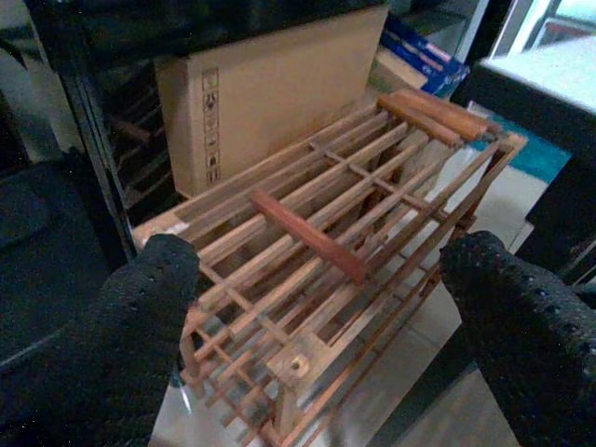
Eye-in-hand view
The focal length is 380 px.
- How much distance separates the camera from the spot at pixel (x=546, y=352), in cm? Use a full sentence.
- From where the picture was taken, the spot at pixel (x=546, y=352) is about 6.5 cm away.
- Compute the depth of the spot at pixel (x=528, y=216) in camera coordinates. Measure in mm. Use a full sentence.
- The distance between the lens and the spot at pixel (x=528, y=216) is 221 mm.
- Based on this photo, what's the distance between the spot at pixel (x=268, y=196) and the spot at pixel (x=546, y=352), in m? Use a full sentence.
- distance from the spot at pixel (x=268, y=196) to the spot at pixel (x=546, y=352) is roughly 0.368 m
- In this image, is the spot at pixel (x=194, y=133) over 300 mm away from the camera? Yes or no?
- Yes
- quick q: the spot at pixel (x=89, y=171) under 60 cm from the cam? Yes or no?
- Yes
